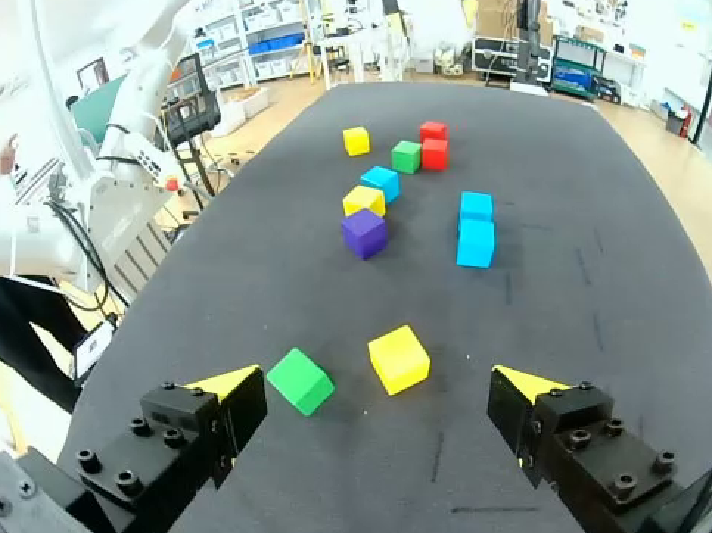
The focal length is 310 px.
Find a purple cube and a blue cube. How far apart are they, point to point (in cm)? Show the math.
Purple cube: pixel (364, 228), depth ≈ 27.3 cm
Blue cube: pixel (381, 177), depth ≈ 33.1 cm
Difference in the image plane ≈ 6.4 cm
Depth difference = 33.1 - 27.3 = 5.8 cm
Distance = √(difference in the image plane² + depth difference²) = √(6.4² + 5.8²) = 8.6 cm
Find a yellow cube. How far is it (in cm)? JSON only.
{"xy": [400, 359], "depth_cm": 18.6}
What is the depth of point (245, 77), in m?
3.646
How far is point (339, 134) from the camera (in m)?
0.489
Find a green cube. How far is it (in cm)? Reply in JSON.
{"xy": [298, 379], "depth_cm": 18.1}
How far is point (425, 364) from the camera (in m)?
0.188
